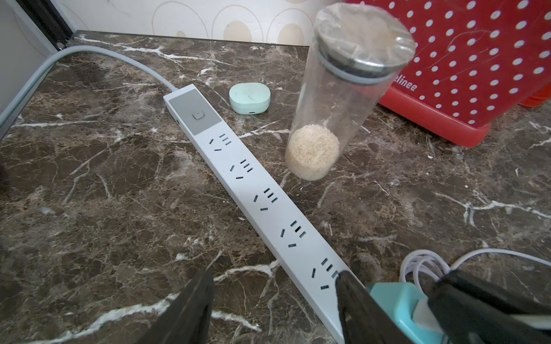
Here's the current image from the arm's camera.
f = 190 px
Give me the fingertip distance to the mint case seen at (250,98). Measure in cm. 23.1 cm.
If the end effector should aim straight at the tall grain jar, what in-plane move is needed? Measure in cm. 4.6 cm to the right; 5.3 cm up.
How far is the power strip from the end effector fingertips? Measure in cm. 11.3 cm.
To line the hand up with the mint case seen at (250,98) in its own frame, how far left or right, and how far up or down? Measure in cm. 3.2 cm to the left; 5.1 cm up.
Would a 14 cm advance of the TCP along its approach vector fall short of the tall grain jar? Nope.
